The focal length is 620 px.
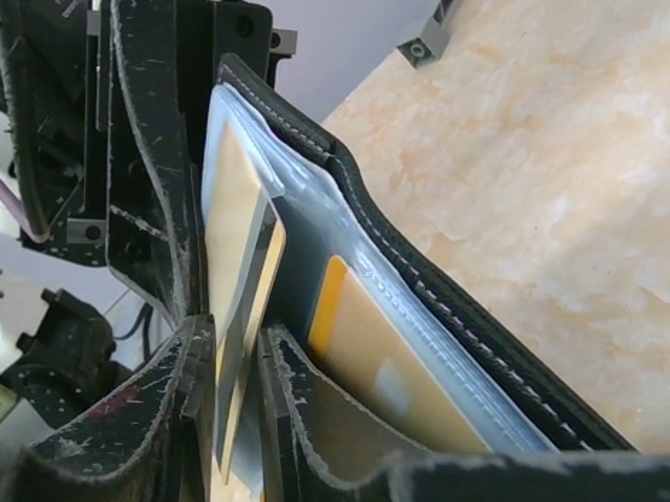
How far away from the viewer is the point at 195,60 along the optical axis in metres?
0.218

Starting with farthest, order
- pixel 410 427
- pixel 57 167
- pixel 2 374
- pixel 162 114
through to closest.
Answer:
pixel 2 374
pixel 57 167
pixel 162 114
pixel 410 427

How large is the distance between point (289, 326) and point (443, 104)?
0.441 m

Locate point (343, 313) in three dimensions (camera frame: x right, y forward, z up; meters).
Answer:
(0.001, 0.115, -0.012)

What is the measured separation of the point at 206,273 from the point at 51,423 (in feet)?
1.272

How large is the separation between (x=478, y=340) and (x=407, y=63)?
0.576 m

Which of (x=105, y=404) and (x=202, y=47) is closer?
(x=105, y=404)

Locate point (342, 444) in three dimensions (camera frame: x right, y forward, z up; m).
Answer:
(0.001, 0.077, -0.024)

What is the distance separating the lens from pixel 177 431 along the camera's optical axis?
0.298 feet

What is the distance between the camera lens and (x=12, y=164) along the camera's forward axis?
32.1 centimetres

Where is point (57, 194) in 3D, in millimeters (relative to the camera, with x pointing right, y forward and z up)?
(-148, 312, 30)

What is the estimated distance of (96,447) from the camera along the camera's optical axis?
70 mm

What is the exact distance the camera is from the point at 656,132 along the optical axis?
0.360 meters

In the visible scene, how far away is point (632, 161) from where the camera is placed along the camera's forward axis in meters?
0.359

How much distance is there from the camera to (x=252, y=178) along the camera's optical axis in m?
0.135

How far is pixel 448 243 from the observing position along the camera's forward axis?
0.423 metres

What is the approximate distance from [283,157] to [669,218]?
0.260 m

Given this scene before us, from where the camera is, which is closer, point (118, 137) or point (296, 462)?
point (296, 462)

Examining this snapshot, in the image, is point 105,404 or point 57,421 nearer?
point 105,404

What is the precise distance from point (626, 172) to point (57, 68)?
0.992 feet

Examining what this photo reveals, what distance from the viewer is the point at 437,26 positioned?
23.57 inches

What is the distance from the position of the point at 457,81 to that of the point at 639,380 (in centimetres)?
33.1

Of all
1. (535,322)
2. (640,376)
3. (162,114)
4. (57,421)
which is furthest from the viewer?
(57,421)
